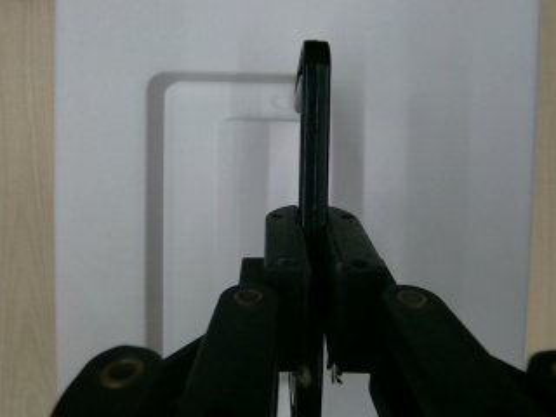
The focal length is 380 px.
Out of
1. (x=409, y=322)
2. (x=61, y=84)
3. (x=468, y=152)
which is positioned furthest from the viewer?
(x=468, y=152)

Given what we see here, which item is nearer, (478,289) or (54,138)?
(54,138)

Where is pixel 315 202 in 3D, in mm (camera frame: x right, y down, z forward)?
(9, -1, 94)

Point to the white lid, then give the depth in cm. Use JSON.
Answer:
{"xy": [440, 131], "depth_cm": 28.3}

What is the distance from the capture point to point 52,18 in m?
0.262

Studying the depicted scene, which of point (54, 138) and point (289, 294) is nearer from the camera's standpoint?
point (289, 294)

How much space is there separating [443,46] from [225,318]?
0.938 feet

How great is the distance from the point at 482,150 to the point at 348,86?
113mm

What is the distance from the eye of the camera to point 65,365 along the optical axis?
0.273 metres

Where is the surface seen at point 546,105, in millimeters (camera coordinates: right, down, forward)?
(204, -79, 289)

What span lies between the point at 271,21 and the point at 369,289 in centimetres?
24.0

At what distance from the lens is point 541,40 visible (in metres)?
0.286

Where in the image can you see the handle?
(315,131)

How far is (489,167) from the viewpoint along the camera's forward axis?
288 mm

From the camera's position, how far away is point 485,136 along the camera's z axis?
11.27 inches

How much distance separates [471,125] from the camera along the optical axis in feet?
0.934

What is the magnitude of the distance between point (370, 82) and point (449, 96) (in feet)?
0.200

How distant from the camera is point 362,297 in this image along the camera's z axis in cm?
7.5

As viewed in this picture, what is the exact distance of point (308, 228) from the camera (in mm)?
95
